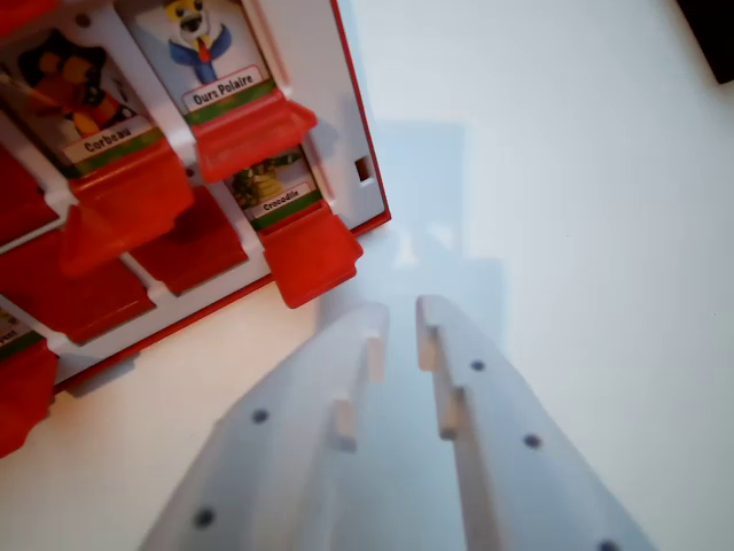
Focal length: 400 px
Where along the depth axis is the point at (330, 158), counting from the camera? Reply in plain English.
As far as I can tell, the point at (330, 158) is 12.1 cm from the camera.
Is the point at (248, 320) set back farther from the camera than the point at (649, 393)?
no
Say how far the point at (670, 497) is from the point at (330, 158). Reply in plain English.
The distance of the point at (670, 497) from the point at (330, 158) is about 20.5 cm.
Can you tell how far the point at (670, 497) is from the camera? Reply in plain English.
Seen from the camera, the point at (670, 497) lies at a depth of 17.3 cm.
